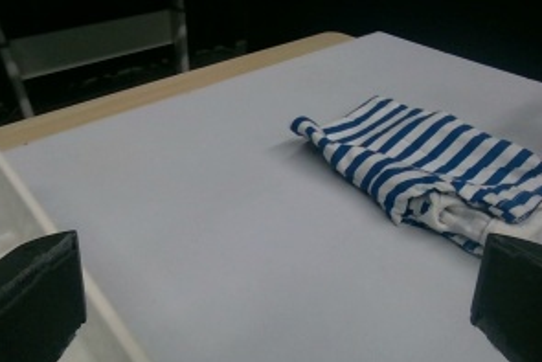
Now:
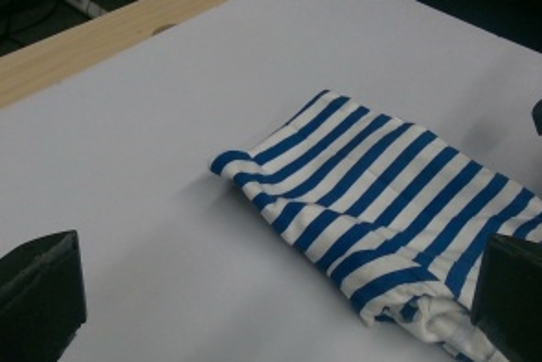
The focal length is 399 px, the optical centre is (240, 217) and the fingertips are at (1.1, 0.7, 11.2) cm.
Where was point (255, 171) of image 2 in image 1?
[321, 131]
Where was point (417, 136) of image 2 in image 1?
[441, 118]
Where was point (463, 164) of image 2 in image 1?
[476, 134]
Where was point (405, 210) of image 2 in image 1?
[431, 163]
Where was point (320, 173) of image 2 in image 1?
[368, 141]
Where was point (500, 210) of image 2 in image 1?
[506, 163]
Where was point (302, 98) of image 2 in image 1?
[359, 105]
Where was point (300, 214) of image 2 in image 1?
[350, 150]
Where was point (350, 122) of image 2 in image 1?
[392, 114]
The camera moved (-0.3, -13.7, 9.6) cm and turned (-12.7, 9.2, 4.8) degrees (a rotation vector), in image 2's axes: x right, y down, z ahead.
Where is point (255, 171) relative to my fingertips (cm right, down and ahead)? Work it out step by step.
In image 1: (321, 131)
Lens distortion: small
Corrected for the turn = (321, 131) rotated by (12.7, -9.2, -4.8) degrees = (248, 30)
Parallax in y = 30 - 171 = -141 px
Pixels from centre = 30 - 217 = -187 px
Depth = (focal length · move down - pixels from centre · move ahead) / parallax = (399 · (-13.7) - (-187) · 9.6) / (-141) = (-5466.3 - (-1795.2)) / (-141) = -3671.1 / (-141) = 26.0 cm
Right of the camera = (x - centre x) · depth / focal length = (255 - 240) · 26.0 / 399 = 1.0 cm
Down from the camera = (y - centre y) · depth / focal length = (171 - 217) · 26.0 / 399 = -3.0 cm
Offset = (right, down, depth) - fingertips = (1.0, -3.0, 26.0) - (1.1, 0.7, 11.2) = (-0.1, -3.7, 14.8) cm
If I closed now, would that point be between the fingertips? no
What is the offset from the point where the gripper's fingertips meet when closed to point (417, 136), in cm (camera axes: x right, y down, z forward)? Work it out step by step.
In image 1: (441, 118)
Lens distortion: small
Corrected for the turn = (441, 118) rotated by (12.7, -9.2, -4.8) degrees = (367, 12)
Parallax in y = 12 - 136 = -124 px
Pixels from centre = 12 - 217 = -205 px
Depth = (focal length · move down - pixels from centre · move ahead) / parallax = (399 · (-13.7) - (-205) · 9.6) / (-124) = (-5466.3 - (-1968)) / (-124) = -3498.3 / (-124) = 28.2 cm
Right of the camera = (x - centre x) · depth / focal length = (417 - 240) · 28.2 / 399 = 12.5 cm
Down from the camera = (y - centre y) · depth / focal length = (136 - 217) · 28.2 / 399 = -5.7 cm
Offset = (right, down, depth) - fingertips = (12.5, -5.7, 28.2) - (1.1, 0.7, 11.2) = (11.4, -6.4, 17.0) cm
If I closed now, would that point be between the fingertips? no
